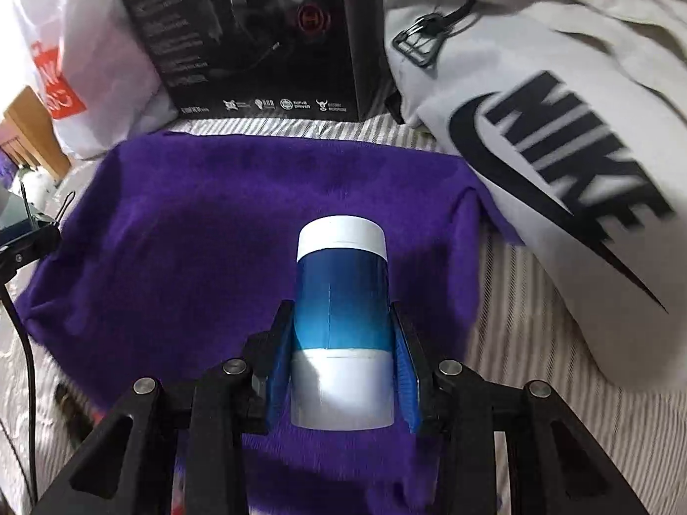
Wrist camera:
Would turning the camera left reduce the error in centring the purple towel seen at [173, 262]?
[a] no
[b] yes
b

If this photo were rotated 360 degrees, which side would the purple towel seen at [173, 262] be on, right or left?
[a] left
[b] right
a

